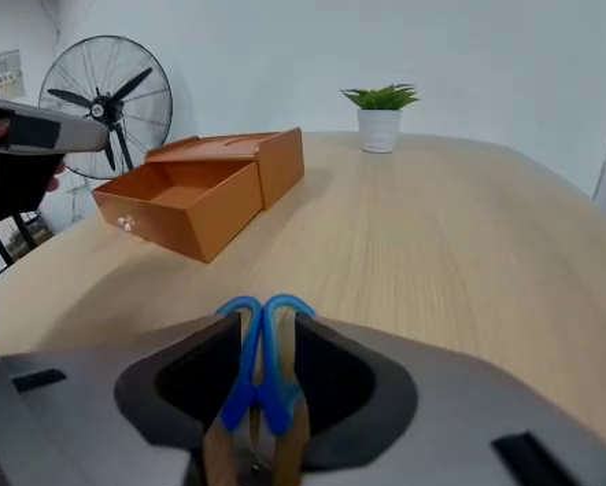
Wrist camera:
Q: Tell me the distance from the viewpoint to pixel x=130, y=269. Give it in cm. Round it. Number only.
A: 16
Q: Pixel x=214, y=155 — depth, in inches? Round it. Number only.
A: 8
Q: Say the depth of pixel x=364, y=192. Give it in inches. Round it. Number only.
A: 11
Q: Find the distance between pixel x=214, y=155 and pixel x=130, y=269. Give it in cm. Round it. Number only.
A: 16
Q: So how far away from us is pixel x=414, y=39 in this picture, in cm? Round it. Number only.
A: 47
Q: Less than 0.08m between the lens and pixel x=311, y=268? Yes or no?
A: No.
